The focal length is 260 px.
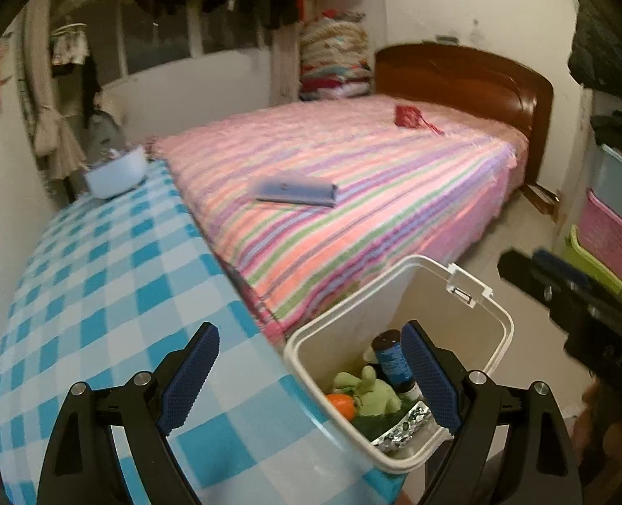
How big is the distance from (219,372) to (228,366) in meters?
0.01

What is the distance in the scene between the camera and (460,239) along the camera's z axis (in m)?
0.71

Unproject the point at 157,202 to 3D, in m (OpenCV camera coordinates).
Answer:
(-0.365, -0.121, 0.521)

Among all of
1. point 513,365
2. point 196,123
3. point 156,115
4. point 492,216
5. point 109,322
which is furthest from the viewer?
point 196,123

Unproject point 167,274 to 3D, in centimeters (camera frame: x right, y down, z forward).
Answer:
(-20.5, 3.1, 32.4)

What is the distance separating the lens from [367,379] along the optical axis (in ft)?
0.90

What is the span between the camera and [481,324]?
0.25m

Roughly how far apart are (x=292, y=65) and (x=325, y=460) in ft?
10.04

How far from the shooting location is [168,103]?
1940 millimetres

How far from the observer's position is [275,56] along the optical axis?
221.8 cm

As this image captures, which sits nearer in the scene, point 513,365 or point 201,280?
point 201,280

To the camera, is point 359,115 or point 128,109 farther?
point 128,109

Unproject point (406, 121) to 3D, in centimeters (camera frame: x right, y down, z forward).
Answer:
(39.8, -54.9, 91.0)

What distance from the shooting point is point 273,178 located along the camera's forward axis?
0.40m

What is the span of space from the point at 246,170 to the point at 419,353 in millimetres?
593

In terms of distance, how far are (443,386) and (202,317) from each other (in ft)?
0.86

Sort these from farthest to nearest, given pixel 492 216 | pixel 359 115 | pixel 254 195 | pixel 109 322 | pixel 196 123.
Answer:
pixel 196 123, pixel 359 115, pixel 492 216, pixel 254 195, pixel 109 322

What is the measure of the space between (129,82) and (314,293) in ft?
8.89

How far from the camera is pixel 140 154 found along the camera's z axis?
609 millimetres

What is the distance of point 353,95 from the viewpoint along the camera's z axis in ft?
7.30

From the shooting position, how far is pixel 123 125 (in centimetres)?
172.7

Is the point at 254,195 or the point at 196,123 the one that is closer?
the point at 254,195

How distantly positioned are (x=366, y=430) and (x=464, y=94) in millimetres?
2216
